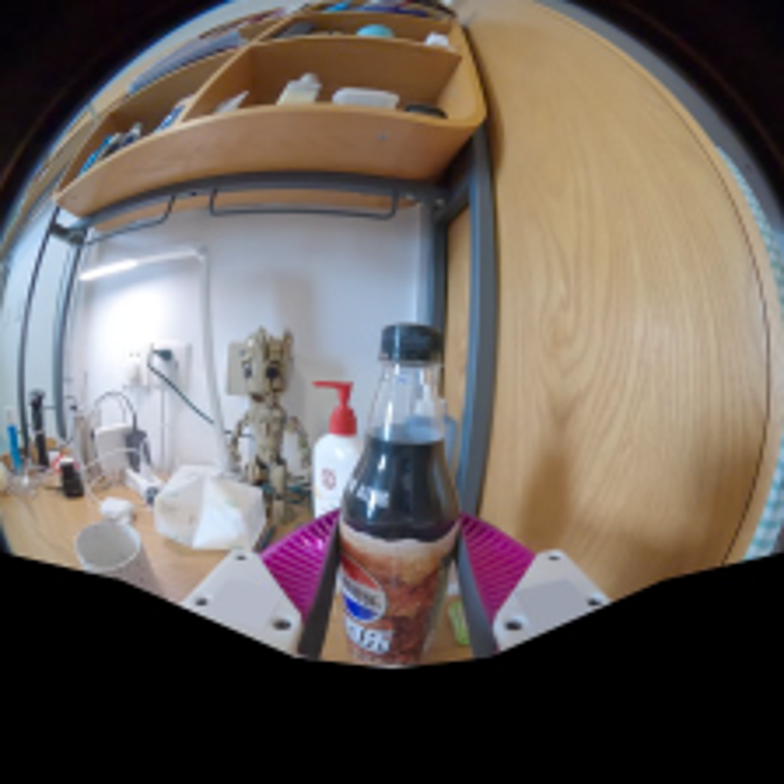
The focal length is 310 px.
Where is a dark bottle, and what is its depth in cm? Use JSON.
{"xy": [400, 509], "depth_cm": 9.9}
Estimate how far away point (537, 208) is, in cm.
26.3
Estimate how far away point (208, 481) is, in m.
0.305
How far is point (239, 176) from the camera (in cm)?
34.7
